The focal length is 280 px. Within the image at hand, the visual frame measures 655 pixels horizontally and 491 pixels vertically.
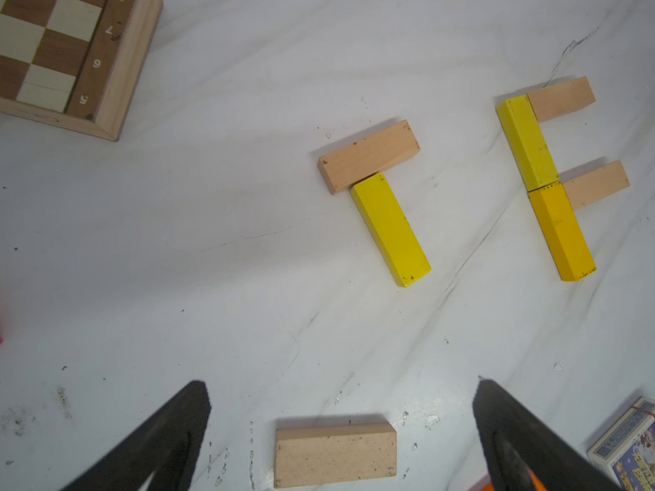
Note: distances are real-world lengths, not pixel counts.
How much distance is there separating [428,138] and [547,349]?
8.61 inches

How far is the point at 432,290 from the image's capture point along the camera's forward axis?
0.243m

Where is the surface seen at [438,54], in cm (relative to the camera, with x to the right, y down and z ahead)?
(11.4, -18.2, 27.5)

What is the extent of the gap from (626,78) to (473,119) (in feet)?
0.768

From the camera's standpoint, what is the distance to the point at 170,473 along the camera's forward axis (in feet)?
0.275

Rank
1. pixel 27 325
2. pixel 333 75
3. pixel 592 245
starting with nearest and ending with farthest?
pixel 27 325
pixel 333 75
pixel 592 245

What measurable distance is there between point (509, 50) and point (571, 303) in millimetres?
259

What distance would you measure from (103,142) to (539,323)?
1.297 ft

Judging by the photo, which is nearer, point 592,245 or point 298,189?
point 298,189

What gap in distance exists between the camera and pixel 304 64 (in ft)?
0.820

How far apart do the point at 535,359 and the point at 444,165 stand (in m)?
0.190

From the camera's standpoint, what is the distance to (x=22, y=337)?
0.194 metres

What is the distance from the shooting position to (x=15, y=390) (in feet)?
0.625

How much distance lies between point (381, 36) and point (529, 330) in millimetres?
300

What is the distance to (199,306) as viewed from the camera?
213mm

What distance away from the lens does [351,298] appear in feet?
0.759

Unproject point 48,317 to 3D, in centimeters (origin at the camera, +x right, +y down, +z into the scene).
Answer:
(-18.4, 4.4, 19.8)

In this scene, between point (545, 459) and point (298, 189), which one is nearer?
point (545, 459)

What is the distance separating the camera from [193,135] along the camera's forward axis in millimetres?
227

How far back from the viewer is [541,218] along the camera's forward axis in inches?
10.47

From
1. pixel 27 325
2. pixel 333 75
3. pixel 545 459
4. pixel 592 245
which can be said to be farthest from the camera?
pixel 592 245

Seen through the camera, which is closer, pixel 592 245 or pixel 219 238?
pixel 219 238

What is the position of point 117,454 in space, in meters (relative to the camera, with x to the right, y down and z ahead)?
(-0.048, 0.045, 0.068)
